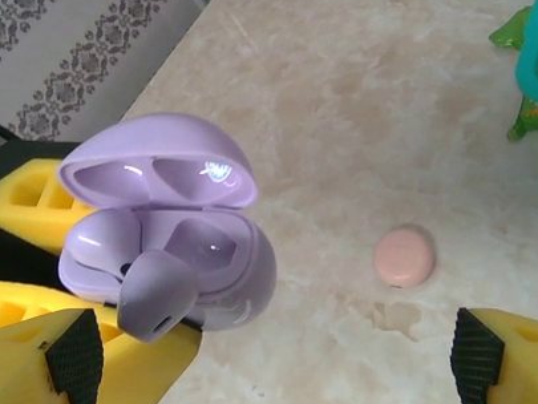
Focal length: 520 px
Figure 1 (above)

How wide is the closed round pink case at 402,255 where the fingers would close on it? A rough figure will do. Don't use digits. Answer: Fifty-one millimetres
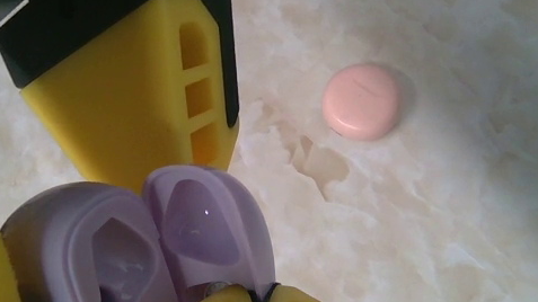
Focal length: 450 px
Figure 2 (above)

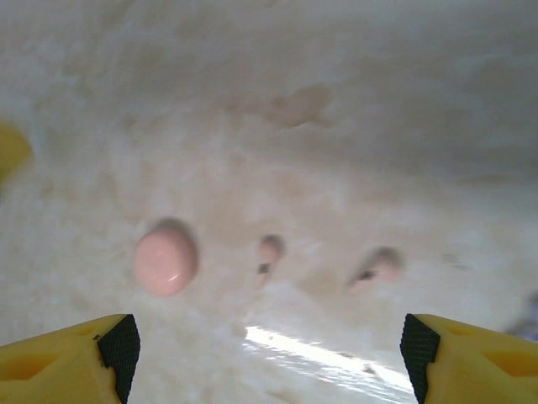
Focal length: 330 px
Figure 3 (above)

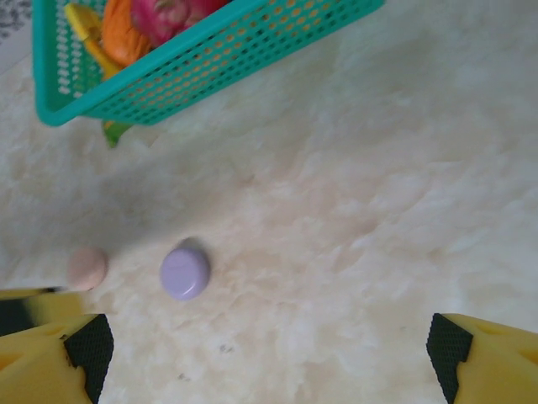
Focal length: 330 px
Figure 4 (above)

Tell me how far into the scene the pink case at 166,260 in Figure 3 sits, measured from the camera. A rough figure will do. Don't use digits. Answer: Two hundred thirty-five millimetres
